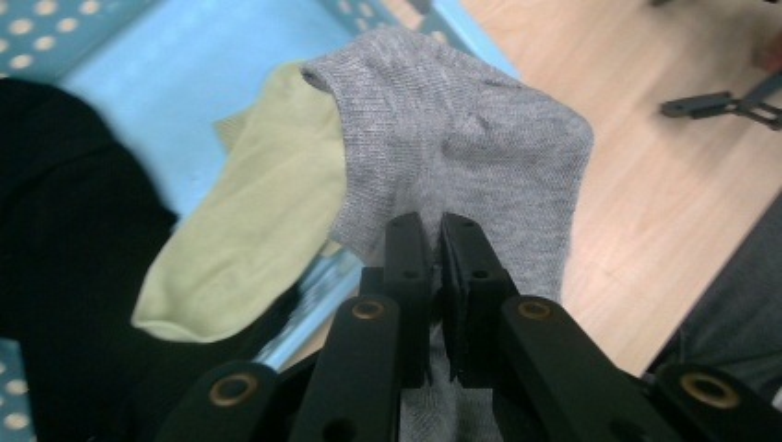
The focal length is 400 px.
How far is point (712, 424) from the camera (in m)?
0.05
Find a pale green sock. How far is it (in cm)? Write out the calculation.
Location: (249, 240)
Endpoints: (210, 190), (318, 253)
Span in the image = sqrt((318 - 210)^2 + (253 - 190)^2) = 125 px
Real span ≈ 7.5 cm
Depth = focal length * real span / span in the image = 400 * 7.5 / 125 = 24.0 cm
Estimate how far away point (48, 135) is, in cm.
21.3
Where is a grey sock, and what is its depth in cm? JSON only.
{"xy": [462, 139], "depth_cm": 13.3}
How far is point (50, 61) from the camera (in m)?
0.22
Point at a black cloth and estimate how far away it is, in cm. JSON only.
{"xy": [65, 240], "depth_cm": 21.4}
